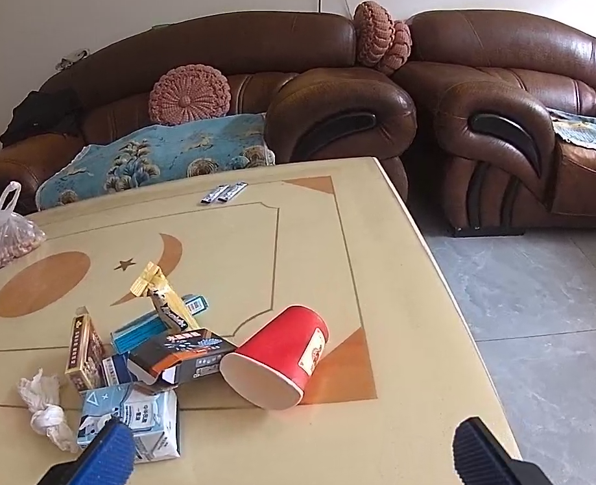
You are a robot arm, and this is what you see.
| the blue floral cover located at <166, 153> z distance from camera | 1.3 m |
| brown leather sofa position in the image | <239, 89> |
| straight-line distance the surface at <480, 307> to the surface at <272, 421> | 1.0 m |
